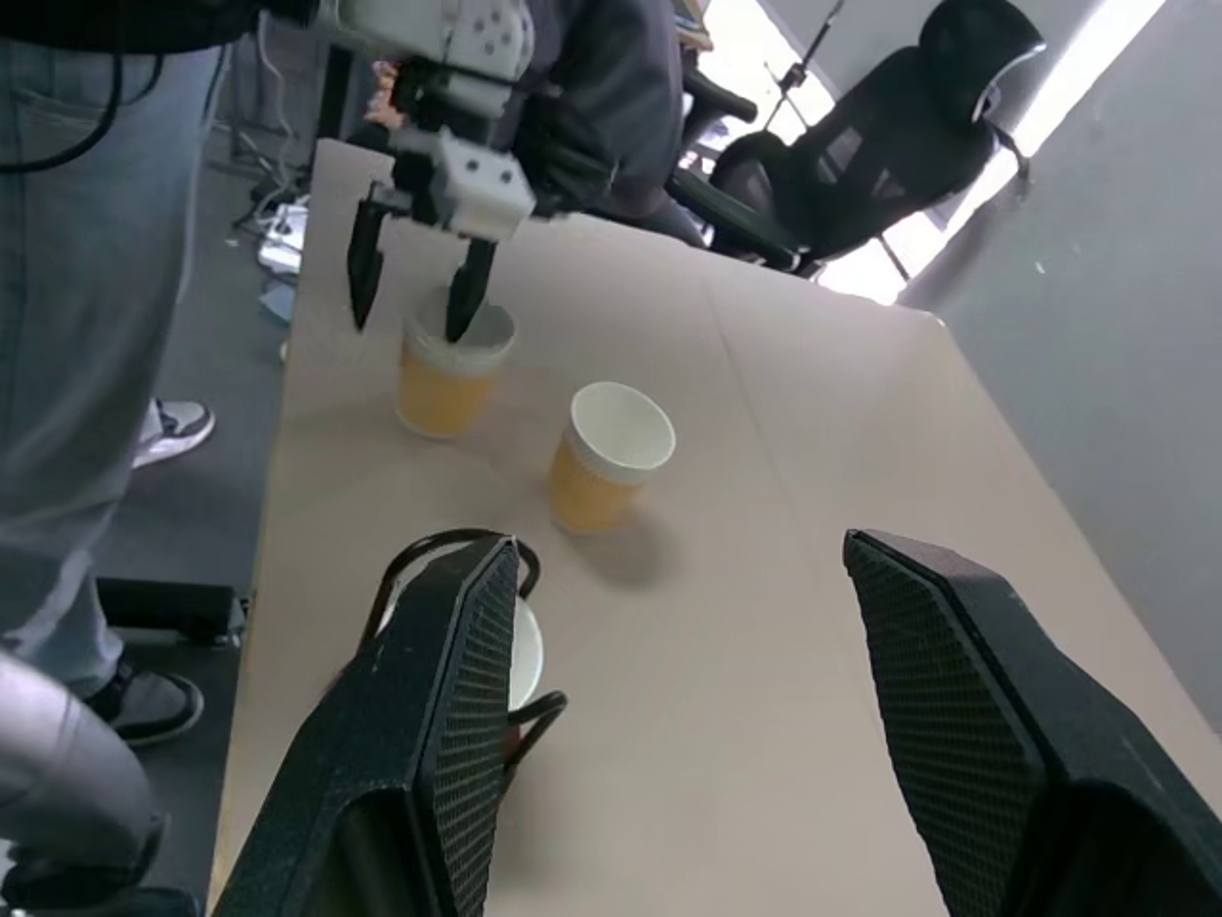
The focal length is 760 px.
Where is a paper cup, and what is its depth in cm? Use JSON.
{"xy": [617, 440], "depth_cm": 51.0}
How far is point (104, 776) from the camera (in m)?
0.535
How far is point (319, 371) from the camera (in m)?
0.521
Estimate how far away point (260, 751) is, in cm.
35.3
